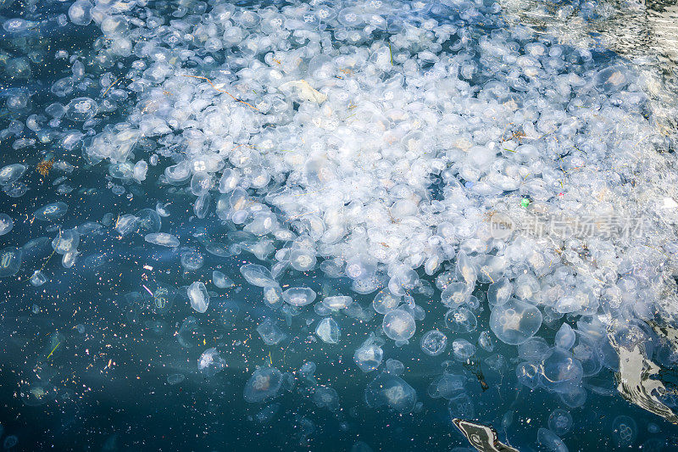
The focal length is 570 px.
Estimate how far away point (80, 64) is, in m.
2.638
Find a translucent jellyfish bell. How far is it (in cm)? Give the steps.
Location: (391, 393)
Edges: (366, 387), (416, 399)
Apparent size = sqrt((416 - 366)^2 + (399 - 387)^2) = 51 px
Real size ≈ 19.0 cm
Depth = focal length * real size / apparent size = 570 * 19.0 / 51 = 212.4 cm
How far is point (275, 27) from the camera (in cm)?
271.5
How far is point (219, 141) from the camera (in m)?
2.380
